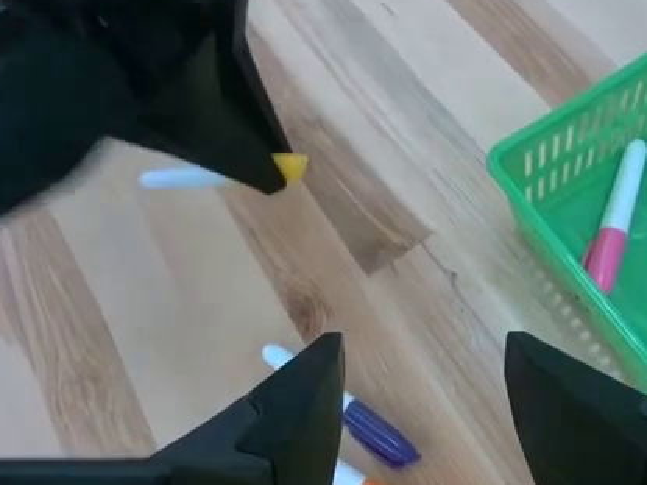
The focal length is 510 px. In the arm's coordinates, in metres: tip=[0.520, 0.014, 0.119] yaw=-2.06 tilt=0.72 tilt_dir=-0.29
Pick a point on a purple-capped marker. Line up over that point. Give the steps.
Purple-capped marker: at (373, 428)
Going straight down, the gripper lands at: (448, 397)
Offset right in the picture ≈ -0.033 m
Offset up in the picture ≈ -0.013 m
Picture right, in the arm's axes = (cos(yaw), sin(yaw)) = (cos(-2.06), sin(-2.06)) = (-0.470, -0.883)
Picture up, in the arm's axes = (-sin(yaw), cos(yaw)) = (0.883, -0.470)
Move = offset right × picture right + offset up × picture up = -0.033 × (-0.470, -0.883) + (-0.013) × (0.883, -0.470) = (0.004, 0.035) m
Goal = tip + move = (0.520, 0.014) + (0.004, 0.035) = (0.524, 0.049) m
Distance to move = √(0.004² + 0.035²) = 0.035 m
Lined up before the move (within 0.02 m)? 0.035 ≥ 0.02, so no
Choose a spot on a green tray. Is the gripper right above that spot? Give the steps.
Green tray: at (579, 127)
Going straight down, the gripper lands at: (448, 397)
Offset right in the picture ≈ 0.062 m
Offset up in the picture ≈ 0.108 m
Picture right, in the arm's axes = (cos(yaw), sin(yaw)) = (cos(-2.06), sin(-2.06)) = (-0.470, -0.883)
Picture up, in the arm's axes = (-sin(yaw), cos(yaw)) = (0.883, -0.470)
Move = offset right × picture right + offset up × picture up = 0.062 × (-0.470, -0.883) + 0.108 × (0.883, -0.470) = (0.066, -0.106) m
Goal = tip + move = (0.520, 0.014) + (0.066, -0.106) = (0.586, -0.092) m
Distance to move = √(0.066² + (-0.106)²) = 0.125 m
Lined up (within 0.02 m)? 0.125 ≥ 0.02, so no
